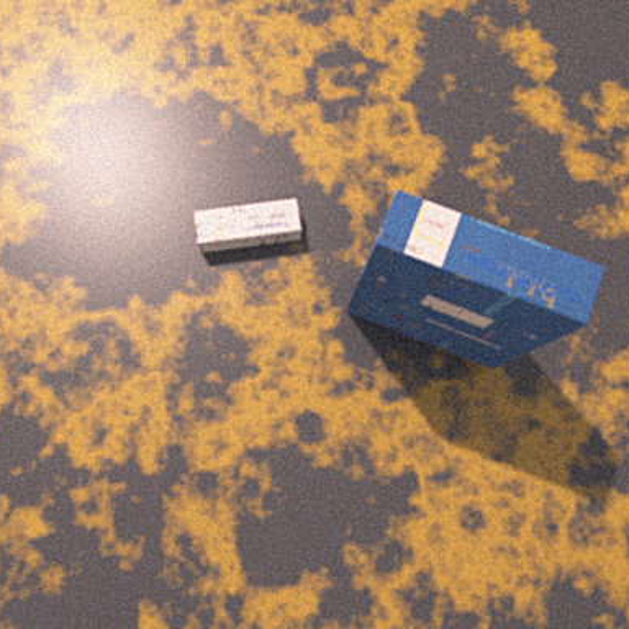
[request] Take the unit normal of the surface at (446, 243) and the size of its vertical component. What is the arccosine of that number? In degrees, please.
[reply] Around 0 deg.
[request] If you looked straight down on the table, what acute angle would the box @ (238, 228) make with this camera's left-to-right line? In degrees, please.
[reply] Around 9 deg.
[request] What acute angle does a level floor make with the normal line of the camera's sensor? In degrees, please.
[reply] Around 76 deg.
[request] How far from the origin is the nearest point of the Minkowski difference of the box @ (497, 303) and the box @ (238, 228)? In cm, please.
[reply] Around 4.8 centimetres.
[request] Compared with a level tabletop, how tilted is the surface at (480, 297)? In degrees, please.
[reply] Around 90 deg.
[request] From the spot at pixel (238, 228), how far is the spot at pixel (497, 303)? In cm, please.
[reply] Around 18.6 centimetres.
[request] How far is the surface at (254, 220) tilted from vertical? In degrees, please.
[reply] Around 90 deg.
